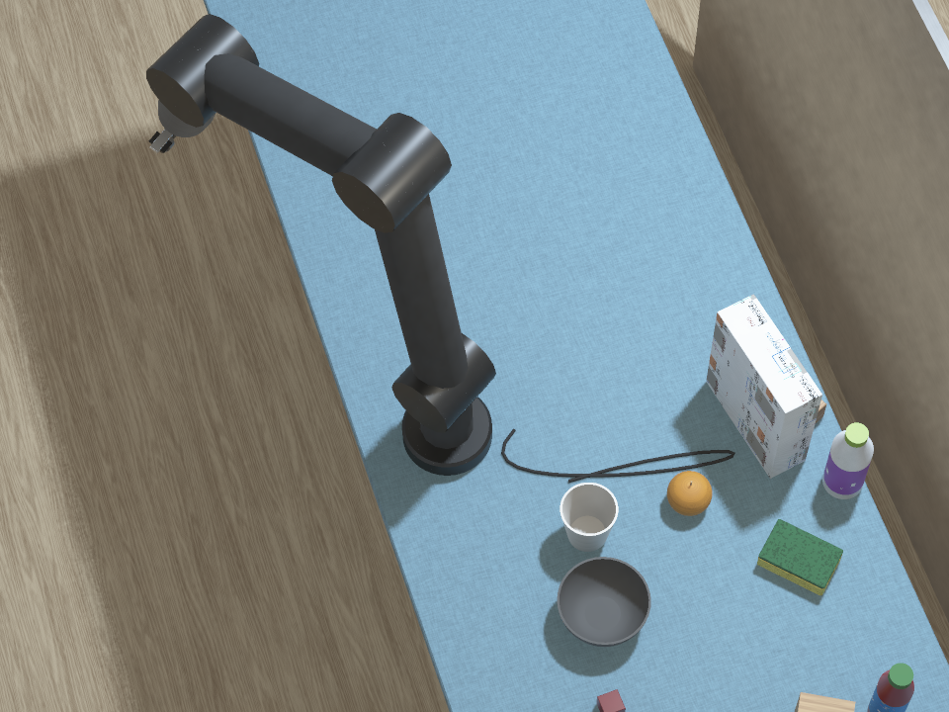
How far are the box at (762, 386) and the bowl at (603, 601) from each other?
1: 1.22 m 2: 0.66 m 3: 0.36 m
Answer: 3
Give the depth of the box at (762, 386) relative to the camera.
1: 1.90 m 2: 2.99 m 3: 1.22 m 4: 4.68 m
Answer: 2
What's the distance to the bottle at (893, 690) from the camera position?
1: 2.86 m 2: 1.53 m
Answer: 1
Is the sponge at (800, 557) out past 6 m from the camera?
1: Yes 2: No
Answer: 2
I'd like the distance from the camera to pixel (778, 466).
1: 3.11 m 2: 1.81 m 3: 1.06 m 4: 5.32 m
Answer: 1
